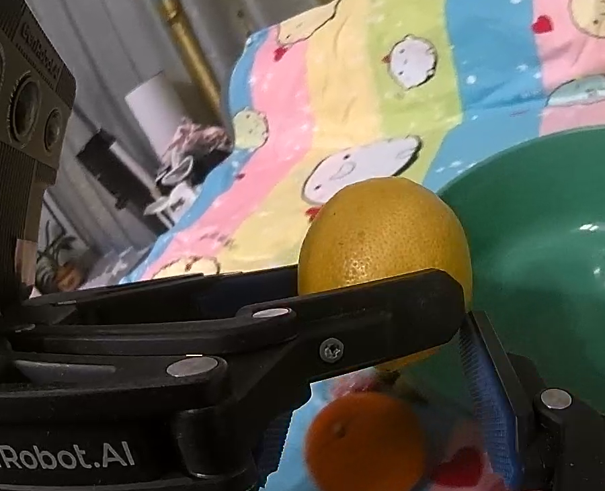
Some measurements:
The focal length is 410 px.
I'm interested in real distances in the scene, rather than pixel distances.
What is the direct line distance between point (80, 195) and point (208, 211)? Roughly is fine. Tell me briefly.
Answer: About 181 cm apart.
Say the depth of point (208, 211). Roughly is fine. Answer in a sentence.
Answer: It's about 66 cm away.
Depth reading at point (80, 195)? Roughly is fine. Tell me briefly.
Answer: Approximately 207 cm.
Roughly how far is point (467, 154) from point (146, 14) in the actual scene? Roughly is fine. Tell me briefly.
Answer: approx 129 cm
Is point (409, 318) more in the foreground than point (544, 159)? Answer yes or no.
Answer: Yes.
